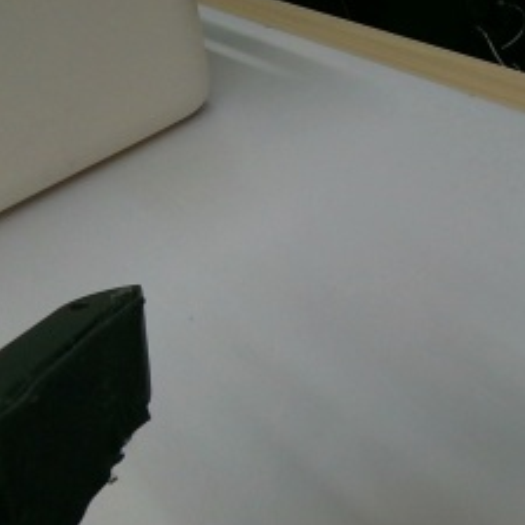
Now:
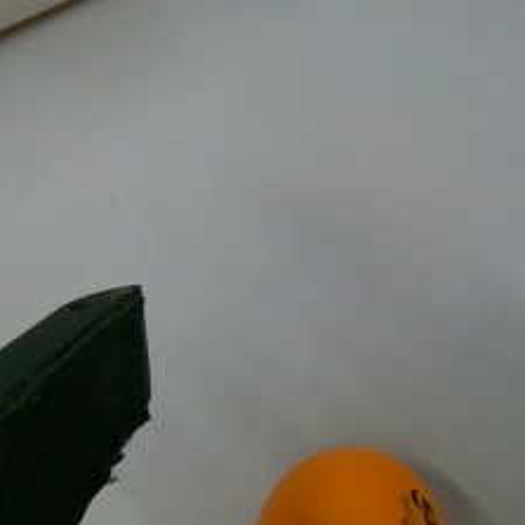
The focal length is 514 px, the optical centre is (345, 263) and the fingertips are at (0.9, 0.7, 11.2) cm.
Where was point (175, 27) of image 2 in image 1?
[239, 159]
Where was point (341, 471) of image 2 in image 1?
out of view
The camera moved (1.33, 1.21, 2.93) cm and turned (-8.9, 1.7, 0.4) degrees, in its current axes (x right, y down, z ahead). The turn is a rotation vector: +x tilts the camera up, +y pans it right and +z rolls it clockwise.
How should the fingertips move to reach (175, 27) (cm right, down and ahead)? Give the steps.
In image 1: (239, 159)
Lens distortion: small
With the camera's turn undone = (239, 159) rotated by (8.9, -1.7, -0.4) degrees = (217, 72)
Disparity in y = 72 - 27 = 45 px
Pixels from centre = 72 - 263 = -191 px
Depth = (focal length * move down - pixels from centre * move ahead) / disparity = (514 * 1.21 - (-191) * 2.93) / 45 = (621.94 - (-559.63)) / 45 = 1181.57 / 45 = 26.3 cm
Right of the camera ~ -8.7 cm
Down from the camera ~ -12.2 cm
Offset = (right, down, depth) - fingertips = (-8.7, -12.2, 26.3) - (0.9, 0.7, 11.2) = (-9.6, -12.9, 15.1) cm
Between the fingers? no
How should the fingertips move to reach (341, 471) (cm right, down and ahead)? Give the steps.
In image 1: out of view, so can't triangulate
Estimated depth ~ 10.4 cm
Right of the camera = (x - centre x) * depth / focal length = (341 - 345) * 10.4 / 514 = -0.1 cm
Down from the camera = (y - centre y) * depth / focal length = (471 - 263) * 10.4 / 514 = 4.2 cm
Offset = (right, down, depth) - fingertips = (-0.1, 4.2, 10.4) - (0.9, 0.7, 11.2) = (-1.0, 3.5, -0.8) cm
Between the fingers? no
